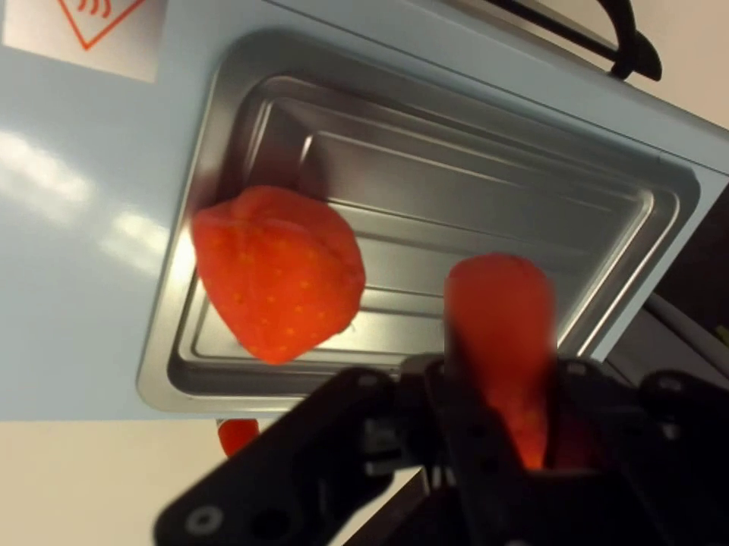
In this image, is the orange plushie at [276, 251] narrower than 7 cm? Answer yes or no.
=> yes
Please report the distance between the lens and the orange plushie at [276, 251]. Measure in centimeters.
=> 16.0 cm
